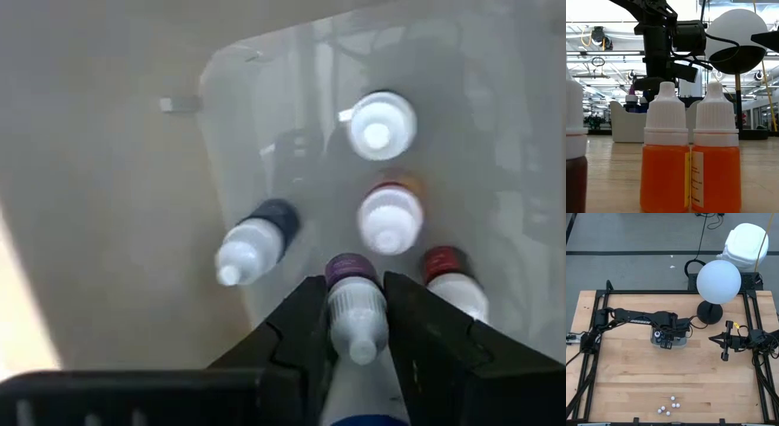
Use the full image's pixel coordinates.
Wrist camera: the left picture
1. Distance of the surface at (83, 344) from the lens?
92 millimetres
2. For this image, determine the depth of the surface at (173, 180).
129 millimetres
3. Nearer to camera: the purple-shouldered bottle seen at (355, 310), or the surface at (541, 74)?
the purple-shouldered bottle seen at (355, 310)
4. Tell me how far into the scene the surface at (269, 145) sits, measured from the camera.
141 millimetres
5. How far is the purple-shouldered bottle seen at (355, 310) from the surface at (211, 170)?
86 millimetres
6. the depth at the surface at (70, 360)?
89 millimetres
7. Next: the surface at (211, 170) or the surface at (349, 300), which is closer to the camera?
the surface at (349, 300)
